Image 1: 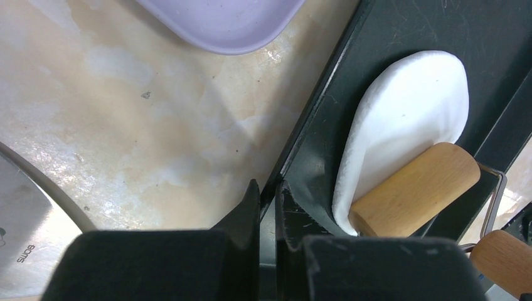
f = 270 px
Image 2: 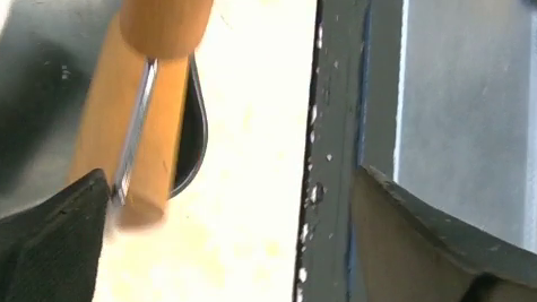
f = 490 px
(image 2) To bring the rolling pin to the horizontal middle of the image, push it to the right.
